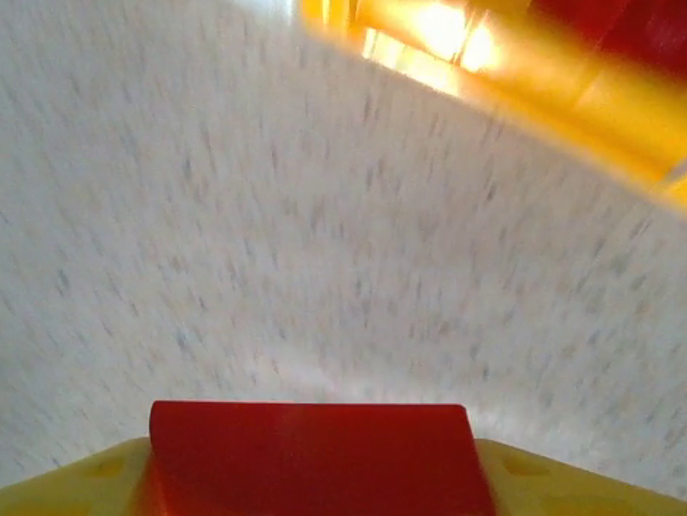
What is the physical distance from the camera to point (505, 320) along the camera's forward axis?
19.8 cm

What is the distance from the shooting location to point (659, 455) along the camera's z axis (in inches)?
7.69

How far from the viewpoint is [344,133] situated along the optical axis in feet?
0.646

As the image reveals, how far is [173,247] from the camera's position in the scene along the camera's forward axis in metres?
0.229

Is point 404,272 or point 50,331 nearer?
point 404,272

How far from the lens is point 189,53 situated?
0.205 meters

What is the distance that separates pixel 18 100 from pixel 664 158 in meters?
0.237

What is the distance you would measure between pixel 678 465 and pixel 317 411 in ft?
0.539

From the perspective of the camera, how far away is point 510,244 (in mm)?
191

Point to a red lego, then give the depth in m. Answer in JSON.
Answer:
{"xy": [317, 464], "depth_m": 0.078}

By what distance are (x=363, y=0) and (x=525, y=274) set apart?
0.101 meters

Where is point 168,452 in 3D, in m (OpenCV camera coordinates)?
(-0.025, 0.028, 0.080)

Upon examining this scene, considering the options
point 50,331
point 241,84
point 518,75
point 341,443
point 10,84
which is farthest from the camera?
point 50,331

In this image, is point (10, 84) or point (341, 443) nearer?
point (341, 443)

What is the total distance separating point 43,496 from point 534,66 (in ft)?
0.426

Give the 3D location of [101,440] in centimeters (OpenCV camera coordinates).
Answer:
(-11.8, 8.9, 27.1)

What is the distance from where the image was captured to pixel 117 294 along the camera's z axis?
9.62 inches

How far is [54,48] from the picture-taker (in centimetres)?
22.1
